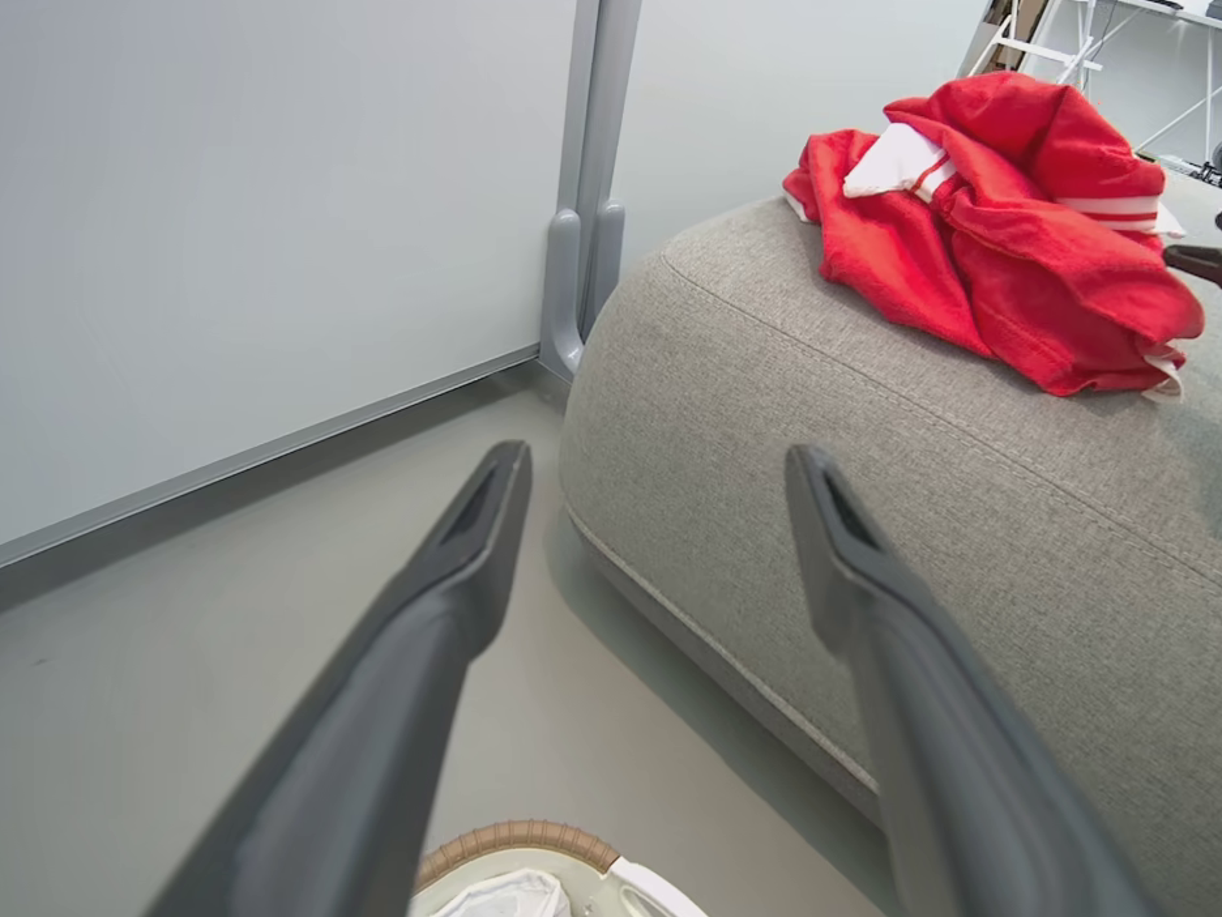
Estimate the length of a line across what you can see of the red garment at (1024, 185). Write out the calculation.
Actual size: about 14.1 cm
Edges: (953, 342), (1069, 88)
Apparent size = sqrt((1069 - 953)^2 + (342 - 88)^2) = 279 px
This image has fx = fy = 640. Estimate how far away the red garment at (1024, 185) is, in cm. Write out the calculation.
Distance from the camera = focal length * actual size / apparent size = 640 * 14.1 / 279 = 32.3 cm
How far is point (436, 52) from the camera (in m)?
0.480
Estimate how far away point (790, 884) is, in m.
0.424
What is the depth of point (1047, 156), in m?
0.320
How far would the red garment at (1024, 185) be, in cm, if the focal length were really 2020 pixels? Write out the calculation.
Distance from the camera = focal length * actual size / apparent size = 2020 * 14.1 / 279 = 102.1 cm
